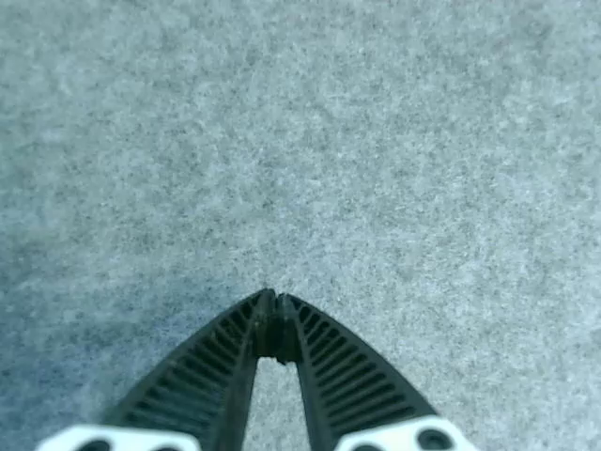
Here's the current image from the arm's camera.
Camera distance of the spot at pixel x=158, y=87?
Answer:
6.8 in
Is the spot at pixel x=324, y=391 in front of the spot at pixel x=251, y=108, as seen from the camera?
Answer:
Yes
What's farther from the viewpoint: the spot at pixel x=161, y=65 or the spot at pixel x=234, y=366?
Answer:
The spot at pixel x=161, y=65
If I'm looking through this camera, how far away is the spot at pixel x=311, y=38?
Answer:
7.3 in
